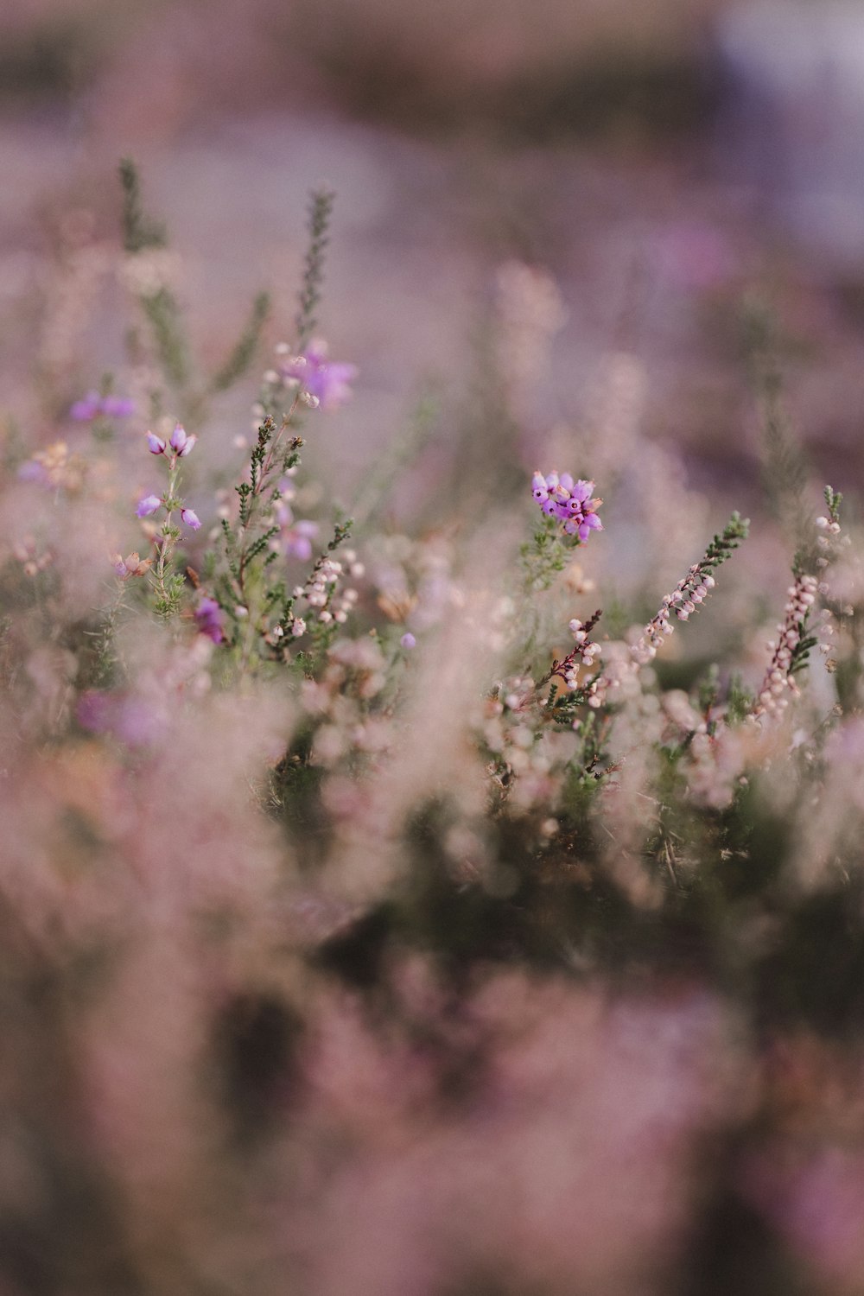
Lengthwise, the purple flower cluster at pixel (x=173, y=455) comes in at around 28 mm.
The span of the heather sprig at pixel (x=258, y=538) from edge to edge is 18 mm.
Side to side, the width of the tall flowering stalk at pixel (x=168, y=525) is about 18 mm.
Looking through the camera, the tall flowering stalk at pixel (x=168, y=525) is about 293 mm away.
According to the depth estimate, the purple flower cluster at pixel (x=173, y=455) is 306 mm from the camera.
